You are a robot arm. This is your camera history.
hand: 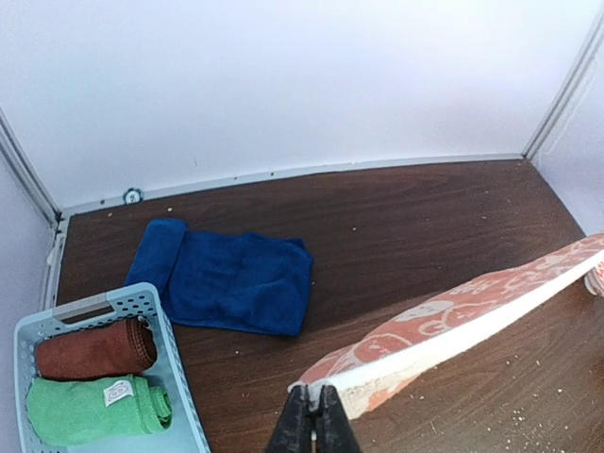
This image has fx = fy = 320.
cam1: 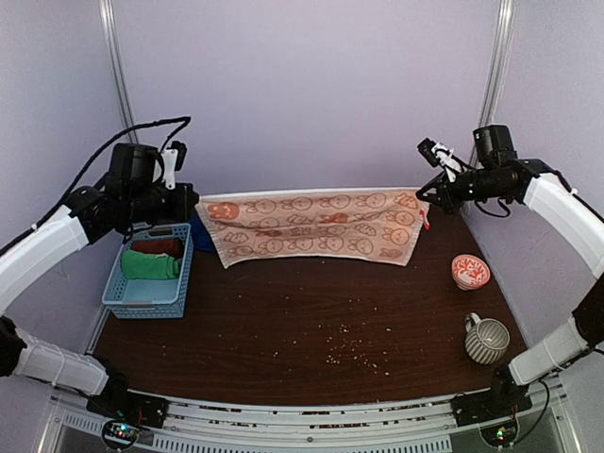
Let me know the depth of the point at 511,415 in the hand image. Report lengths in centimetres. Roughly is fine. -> 34 cm
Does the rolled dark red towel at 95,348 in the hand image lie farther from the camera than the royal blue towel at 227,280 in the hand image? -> No
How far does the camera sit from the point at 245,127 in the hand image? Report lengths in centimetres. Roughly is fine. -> 50 cm
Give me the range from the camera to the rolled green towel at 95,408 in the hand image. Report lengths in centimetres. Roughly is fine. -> 25 cm
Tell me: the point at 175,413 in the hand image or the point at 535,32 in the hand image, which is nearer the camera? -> The point at 175,413 in the hand image
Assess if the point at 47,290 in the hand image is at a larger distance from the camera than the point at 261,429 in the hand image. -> Yes
